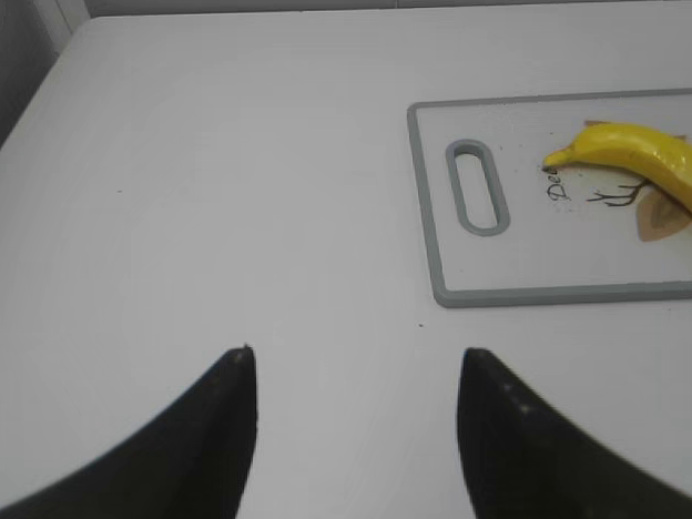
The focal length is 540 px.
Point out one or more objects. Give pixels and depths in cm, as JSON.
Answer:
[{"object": "cutting board", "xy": [433, 205], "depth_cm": 44.1}]

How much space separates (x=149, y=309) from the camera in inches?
15.61

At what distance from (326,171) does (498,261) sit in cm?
16.9

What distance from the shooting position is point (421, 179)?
460 mm

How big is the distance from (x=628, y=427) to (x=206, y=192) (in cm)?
35.6

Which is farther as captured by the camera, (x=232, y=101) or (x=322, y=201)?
(x=232, y=101)

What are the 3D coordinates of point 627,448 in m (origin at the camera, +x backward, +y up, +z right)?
(-0.327, -0.111, 0.166)

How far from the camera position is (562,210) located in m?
0.43

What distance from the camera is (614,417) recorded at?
338mm

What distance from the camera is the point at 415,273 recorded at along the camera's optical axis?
40.8 centimetres

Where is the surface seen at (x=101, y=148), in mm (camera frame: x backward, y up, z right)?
(-507, 104, -227)

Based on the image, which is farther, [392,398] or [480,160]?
[480,160]

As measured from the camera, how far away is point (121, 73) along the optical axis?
0.58m

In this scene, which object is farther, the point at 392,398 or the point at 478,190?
the point at 478,190

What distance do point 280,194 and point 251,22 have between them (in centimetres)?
28.7

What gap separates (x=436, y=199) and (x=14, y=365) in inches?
12.99

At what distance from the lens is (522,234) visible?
1.374 ft

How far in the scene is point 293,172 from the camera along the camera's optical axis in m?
0.48
